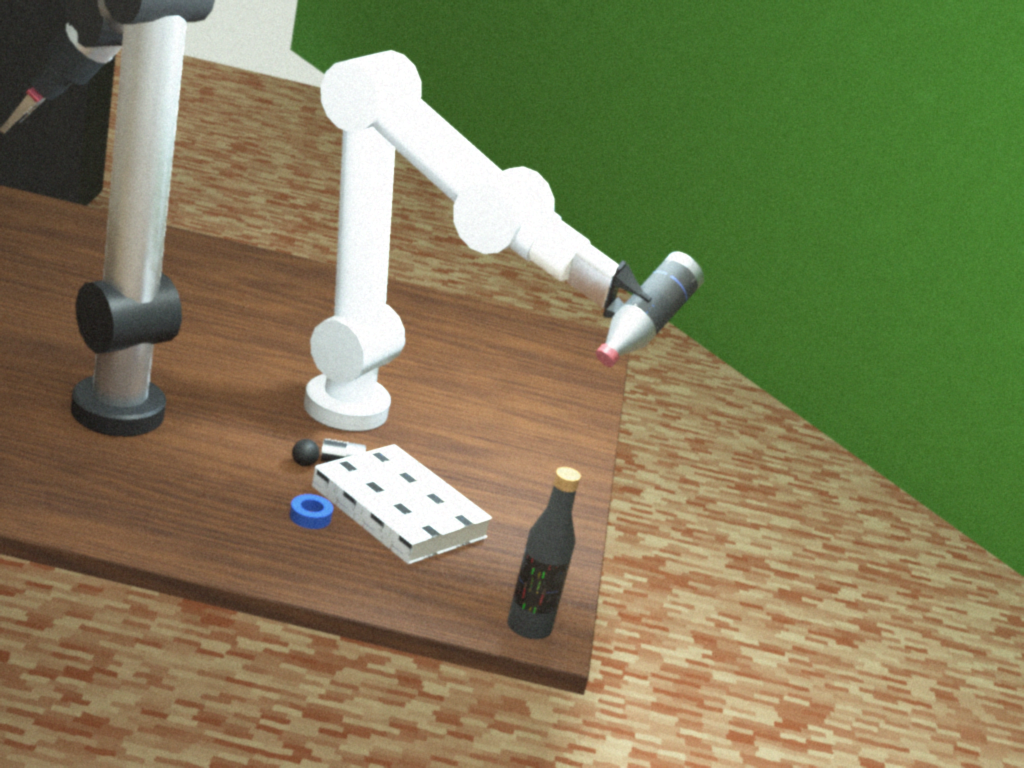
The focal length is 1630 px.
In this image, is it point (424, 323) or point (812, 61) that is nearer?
point (424, 323)

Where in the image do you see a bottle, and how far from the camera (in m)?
(545, 562), 2.032 m

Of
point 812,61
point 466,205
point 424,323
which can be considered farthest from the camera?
point 812,61

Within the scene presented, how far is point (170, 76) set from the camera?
212.2 cm

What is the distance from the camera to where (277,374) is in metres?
2.578

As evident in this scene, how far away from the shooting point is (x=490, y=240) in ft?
7.265

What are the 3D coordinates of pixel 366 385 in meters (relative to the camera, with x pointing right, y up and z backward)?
(-0.220, -0.002, -2.464)

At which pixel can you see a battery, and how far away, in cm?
(339,450), 235.2 cm

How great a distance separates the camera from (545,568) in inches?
80.16

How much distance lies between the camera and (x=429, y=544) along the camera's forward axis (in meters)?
2.195

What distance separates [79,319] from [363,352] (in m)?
0.406

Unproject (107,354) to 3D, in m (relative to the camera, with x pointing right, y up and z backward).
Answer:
(-0.568, 0.041, -2.285)

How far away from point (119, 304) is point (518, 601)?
0.687 m

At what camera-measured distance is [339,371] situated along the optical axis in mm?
2428

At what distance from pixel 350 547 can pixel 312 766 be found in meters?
1.007

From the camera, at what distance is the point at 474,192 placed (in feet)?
7.232

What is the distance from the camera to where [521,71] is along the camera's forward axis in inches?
225.92

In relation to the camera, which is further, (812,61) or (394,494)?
(812,61)

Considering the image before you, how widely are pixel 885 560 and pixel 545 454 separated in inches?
75.30
